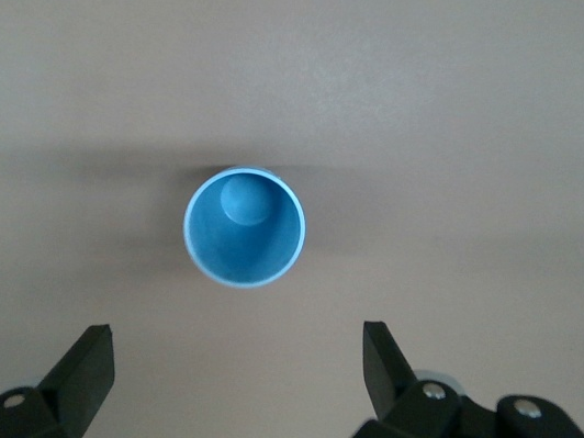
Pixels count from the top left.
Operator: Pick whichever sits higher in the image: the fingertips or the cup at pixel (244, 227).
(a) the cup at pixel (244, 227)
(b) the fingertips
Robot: (a) the cup at pixel (244, 227)
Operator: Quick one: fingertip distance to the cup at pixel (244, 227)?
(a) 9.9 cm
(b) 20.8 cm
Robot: (b) 20.8 cm
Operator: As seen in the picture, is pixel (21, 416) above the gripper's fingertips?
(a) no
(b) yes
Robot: (a) no
